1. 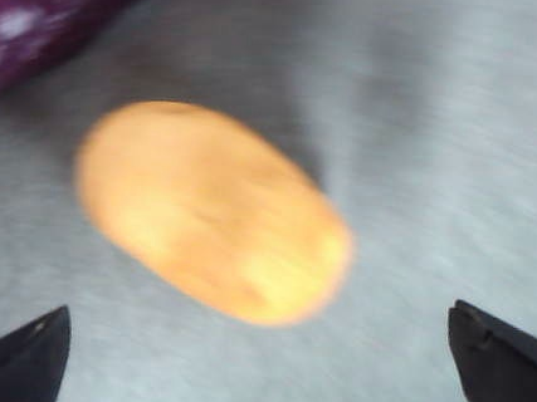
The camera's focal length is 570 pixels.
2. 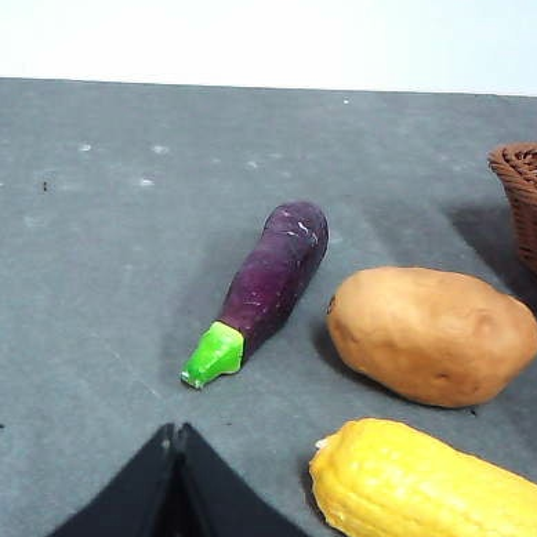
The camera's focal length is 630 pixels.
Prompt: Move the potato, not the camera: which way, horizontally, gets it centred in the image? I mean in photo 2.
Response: left

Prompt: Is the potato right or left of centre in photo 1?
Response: left

